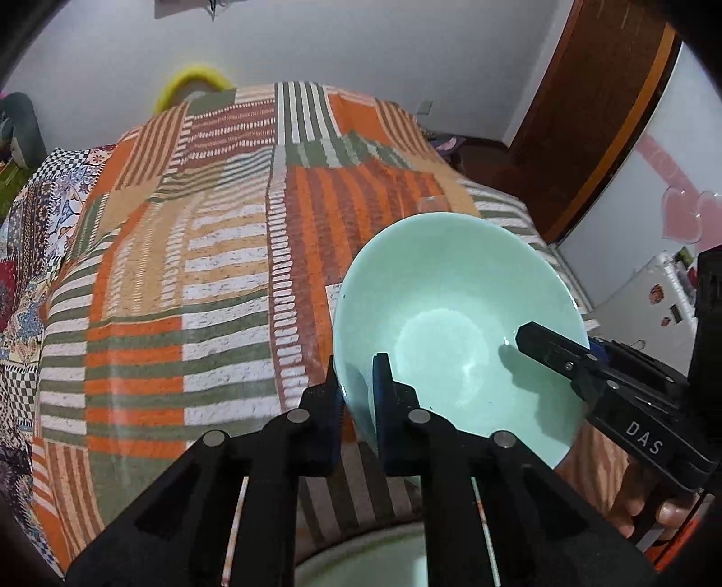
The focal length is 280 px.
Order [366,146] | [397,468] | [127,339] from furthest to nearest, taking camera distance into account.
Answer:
[366,146], [127,339], [397,468]

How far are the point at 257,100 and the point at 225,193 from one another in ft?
1.095

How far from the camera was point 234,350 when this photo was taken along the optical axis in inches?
6.84

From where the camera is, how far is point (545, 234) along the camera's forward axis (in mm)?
1120

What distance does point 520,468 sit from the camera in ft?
0.164

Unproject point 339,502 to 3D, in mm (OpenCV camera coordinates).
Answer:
(-13, 128, 133)

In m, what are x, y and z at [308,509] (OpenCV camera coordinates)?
(-0.032, 0.131, 0.127)

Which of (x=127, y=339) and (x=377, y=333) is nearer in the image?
(x=377, y=333)

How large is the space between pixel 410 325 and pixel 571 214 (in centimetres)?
125.8

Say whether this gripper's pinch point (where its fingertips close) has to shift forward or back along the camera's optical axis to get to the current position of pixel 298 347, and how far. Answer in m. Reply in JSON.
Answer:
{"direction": "forward", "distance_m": 0.046}

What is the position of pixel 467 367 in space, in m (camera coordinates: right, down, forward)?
(0.063, 0.045, 0.153)

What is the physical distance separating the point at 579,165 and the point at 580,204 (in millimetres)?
688

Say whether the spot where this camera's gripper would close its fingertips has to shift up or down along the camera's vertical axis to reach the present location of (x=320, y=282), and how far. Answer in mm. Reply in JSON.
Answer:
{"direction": "up", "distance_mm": 41}

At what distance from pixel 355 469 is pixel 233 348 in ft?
0.373

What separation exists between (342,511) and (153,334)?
0.189 metres

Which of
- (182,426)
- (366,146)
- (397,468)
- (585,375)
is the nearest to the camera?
(397,468)

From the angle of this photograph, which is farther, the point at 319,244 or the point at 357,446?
the point at 319,244

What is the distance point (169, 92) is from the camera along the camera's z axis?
0.762m

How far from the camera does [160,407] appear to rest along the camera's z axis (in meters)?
0.150

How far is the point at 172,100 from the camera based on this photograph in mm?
803

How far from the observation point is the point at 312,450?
0.222ft

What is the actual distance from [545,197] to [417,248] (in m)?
1.949

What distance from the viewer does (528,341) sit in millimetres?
131

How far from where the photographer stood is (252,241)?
0.218 m

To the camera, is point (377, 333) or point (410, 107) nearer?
point (377, 333)

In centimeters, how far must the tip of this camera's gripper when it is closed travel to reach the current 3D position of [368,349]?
0.8

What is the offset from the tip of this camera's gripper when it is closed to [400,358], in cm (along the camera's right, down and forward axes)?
(2.1, 0.2, 1.9)
